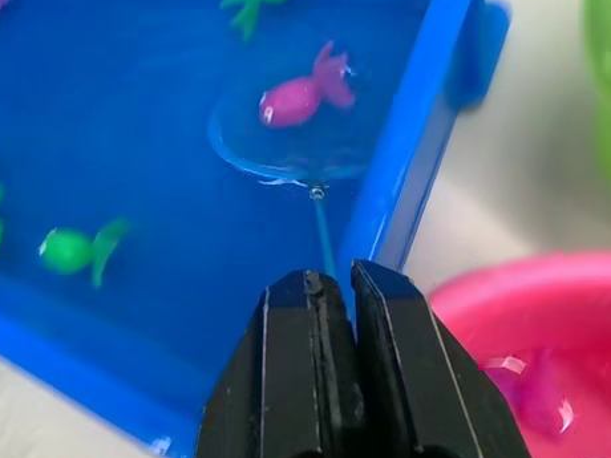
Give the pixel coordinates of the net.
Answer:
[288, 144]

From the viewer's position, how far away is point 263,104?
202 millimetres

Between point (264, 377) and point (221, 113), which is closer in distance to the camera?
point (264, 377)

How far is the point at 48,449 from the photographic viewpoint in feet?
0.730

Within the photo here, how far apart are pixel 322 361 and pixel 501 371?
0.110 m

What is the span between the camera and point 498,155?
198 mm

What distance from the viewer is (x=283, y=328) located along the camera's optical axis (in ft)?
0.221

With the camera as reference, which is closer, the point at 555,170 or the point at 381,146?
the point at 381,146

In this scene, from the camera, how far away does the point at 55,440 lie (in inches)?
8.72

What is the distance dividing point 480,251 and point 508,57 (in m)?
0.078

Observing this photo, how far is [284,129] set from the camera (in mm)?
201

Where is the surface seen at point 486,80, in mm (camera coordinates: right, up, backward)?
(69, 57, -200)

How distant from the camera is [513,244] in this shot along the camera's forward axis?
18.8 cm

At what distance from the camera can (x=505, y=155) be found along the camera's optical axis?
197 millimetres

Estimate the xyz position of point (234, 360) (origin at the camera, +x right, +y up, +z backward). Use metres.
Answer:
(-0.009, -0.017, -0.067)

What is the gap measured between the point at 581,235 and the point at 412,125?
0.096 metres

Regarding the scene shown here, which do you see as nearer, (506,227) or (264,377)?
(264,377)

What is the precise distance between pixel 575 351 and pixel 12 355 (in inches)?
6.05
